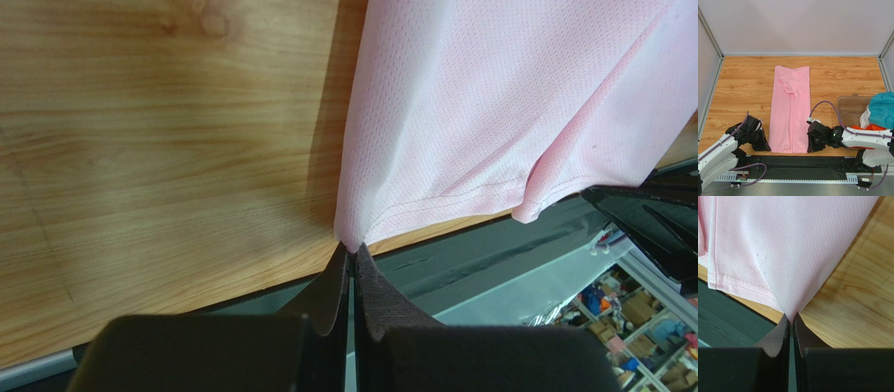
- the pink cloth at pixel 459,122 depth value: 5.3 inches.
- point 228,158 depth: 4.0 inches.
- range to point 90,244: 3.9 inches.
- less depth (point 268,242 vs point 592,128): Point 268,242.
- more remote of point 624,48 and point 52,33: Point 624,48.
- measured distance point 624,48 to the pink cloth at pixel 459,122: 3.1 inches.
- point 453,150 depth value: 5.7 inches.
